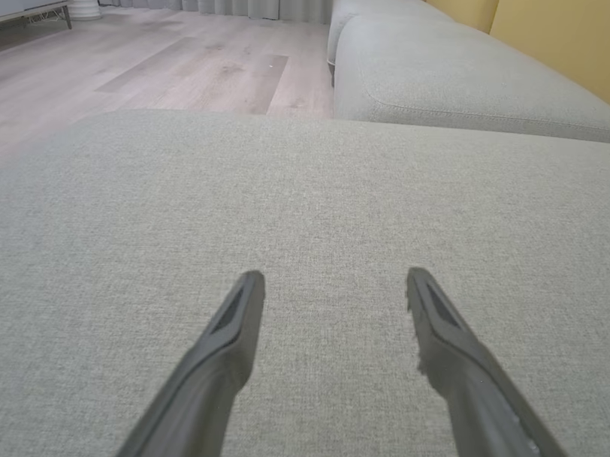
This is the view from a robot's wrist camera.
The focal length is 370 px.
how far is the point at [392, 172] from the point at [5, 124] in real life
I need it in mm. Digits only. 1539
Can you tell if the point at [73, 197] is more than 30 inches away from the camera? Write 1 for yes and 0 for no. 0
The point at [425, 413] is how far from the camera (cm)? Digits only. 16.6
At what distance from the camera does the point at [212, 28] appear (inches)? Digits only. 115.9
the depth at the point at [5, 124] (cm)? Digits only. 133.8
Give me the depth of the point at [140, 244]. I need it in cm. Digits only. 25.0
